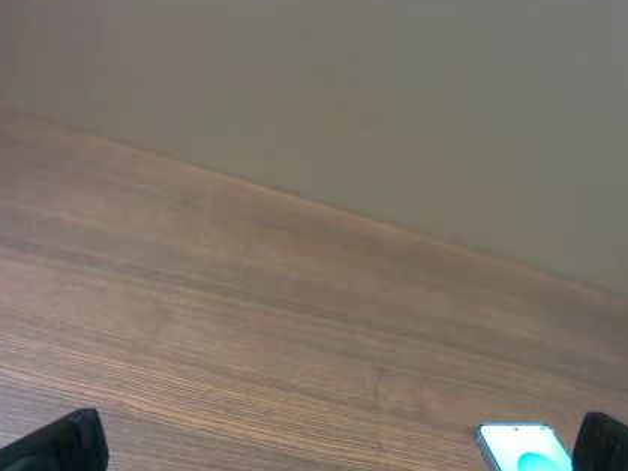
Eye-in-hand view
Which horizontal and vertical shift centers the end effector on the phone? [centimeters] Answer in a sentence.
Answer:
Lining up the fingers on the phone means moving them 12.8 centimetres to the right and 20.5 centimetres down.
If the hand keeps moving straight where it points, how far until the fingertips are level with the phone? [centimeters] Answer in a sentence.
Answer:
Along the gripper's pointing direction, the phone lies ahead of the fingertips by 18.2 centimetres.
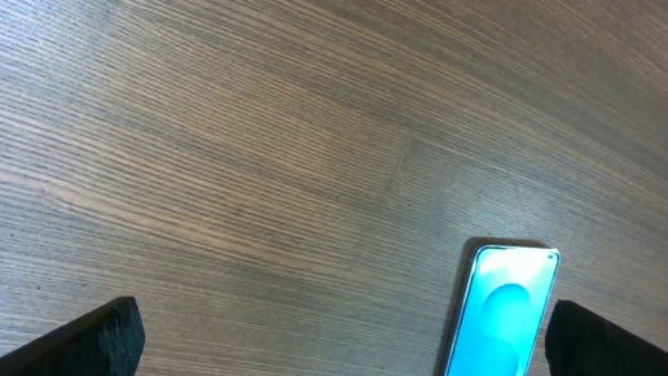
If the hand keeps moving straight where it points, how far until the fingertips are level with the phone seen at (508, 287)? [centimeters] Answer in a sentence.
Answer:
Along the gripper's pointing direction, the phone lies ahead of the fingertips by 15.3 centimetres.
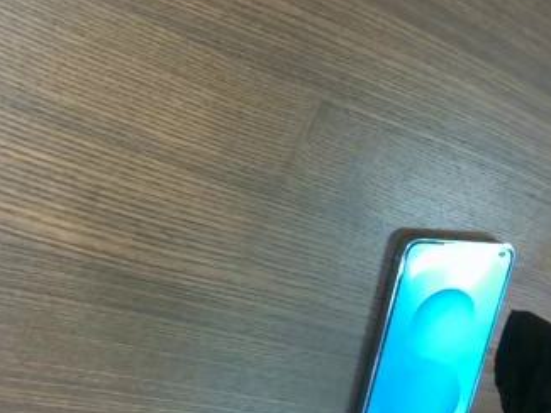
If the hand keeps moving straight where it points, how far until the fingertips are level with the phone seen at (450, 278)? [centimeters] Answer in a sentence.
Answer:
Along the gripper's pointing direction, the phone lies ahead of the fingertips by 15.6 centimetres.
